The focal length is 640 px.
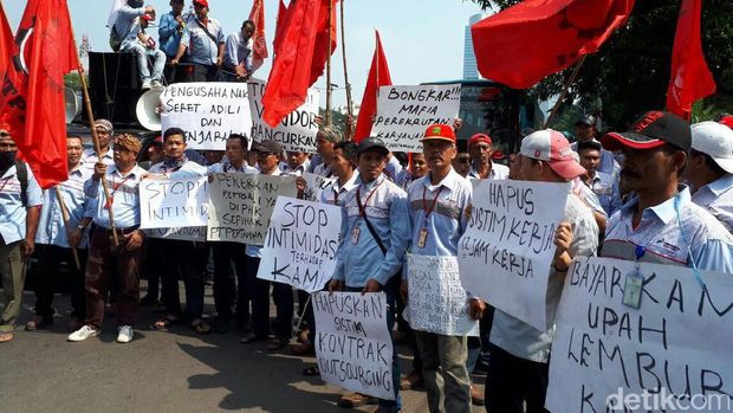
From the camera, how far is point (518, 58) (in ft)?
13.6

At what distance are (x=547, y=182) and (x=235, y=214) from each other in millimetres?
3939

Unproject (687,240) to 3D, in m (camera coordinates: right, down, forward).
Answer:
(1.12, 0.12, 2.23)

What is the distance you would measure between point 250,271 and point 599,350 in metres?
4.14

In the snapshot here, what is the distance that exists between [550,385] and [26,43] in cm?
532

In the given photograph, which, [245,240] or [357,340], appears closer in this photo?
[357,340]

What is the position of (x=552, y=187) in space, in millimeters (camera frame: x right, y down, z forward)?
(796, -81, 2730)

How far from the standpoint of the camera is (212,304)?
25.5 feet

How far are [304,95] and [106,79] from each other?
5.72 metres

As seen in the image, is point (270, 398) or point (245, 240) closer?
point (270, 398)

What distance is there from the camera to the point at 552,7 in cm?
401

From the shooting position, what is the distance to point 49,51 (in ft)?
18.6

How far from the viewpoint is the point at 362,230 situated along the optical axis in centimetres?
445

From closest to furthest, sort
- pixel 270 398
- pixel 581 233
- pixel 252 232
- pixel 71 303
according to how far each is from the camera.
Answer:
pixel 581 233 < pixel 270 398 < pixel 252 232 < pixel 71 303

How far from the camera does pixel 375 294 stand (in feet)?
13.5

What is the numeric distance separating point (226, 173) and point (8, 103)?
1.96 meters

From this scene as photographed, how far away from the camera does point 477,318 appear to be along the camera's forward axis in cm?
375

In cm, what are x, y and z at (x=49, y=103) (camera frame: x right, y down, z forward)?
(-278, -90, 559)

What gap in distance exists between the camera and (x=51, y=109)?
5.60 metres

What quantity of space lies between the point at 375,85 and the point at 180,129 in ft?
7.11

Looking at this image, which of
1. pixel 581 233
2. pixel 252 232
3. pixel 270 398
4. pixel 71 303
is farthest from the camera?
pixel 71 303

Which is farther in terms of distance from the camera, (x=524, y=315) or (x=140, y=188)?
(x=140, y=188)

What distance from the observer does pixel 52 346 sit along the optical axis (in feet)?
19.5
